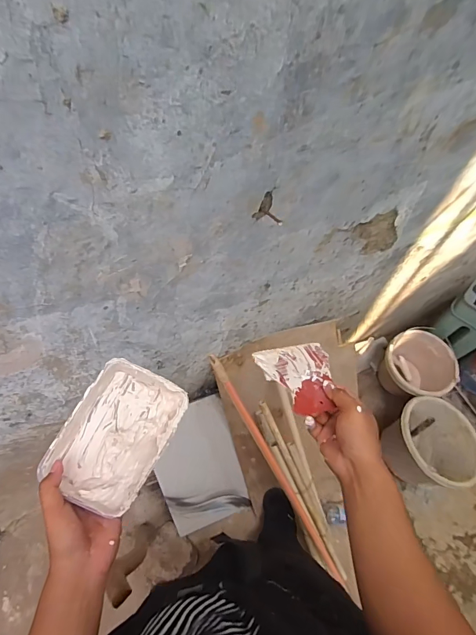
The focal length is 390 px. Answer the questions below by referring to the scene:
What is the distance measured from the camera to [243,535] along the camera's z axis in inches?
52.62

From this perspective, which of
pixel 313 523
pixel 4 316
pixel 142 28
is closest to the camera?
pixel 142 28

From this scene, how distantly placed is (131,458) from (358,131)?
0.521 metres

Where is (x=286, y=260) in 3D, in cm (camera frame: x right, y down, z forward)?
(8.6, -10.4, 74.8)

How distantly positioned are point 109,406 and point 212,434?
0.726 meters

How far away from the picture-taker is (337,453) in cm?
50.0

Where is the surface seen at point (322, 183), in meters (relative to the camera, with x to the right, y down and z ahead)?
(0.121, -0.197, 0.613)

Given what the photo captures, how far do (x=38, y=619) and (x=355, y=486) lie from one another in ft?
1.221

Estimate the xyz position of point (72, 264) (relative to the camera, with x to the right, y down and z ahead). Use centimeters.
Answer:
(-21.1, -6.6, 48.0)

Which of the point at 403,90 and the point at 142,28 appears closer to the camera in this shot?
the point at 142,28

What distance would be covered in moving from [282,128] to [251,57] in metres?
0.105

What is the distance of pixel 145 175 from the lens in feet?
1.415

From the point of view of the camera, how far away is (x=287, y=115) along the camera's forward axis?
0.468 metres

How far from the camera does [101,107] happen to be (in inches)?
13.67

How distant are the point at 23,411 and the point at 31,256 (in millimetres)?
422

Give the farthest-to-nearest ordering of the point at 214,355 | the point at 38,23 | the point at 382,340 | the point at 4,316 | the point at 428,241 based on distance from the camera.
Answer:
1. the point at 382,340
2. the point at 428,241
3. the point at 214,355
4. the point at 4,316
5. the point at 38,23

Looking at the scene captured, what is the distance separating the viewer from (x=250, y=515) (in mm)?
1349

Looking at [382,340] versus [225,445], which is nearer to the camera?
[225,445]

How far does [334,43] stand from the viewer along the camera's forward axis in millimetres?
423

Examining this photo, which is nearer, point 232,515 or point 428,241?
point 428,241

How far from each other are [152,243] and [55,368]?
312mm

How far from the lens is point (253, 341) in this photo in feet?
3.271

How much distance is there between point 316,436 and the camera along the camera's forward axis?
1.777ft
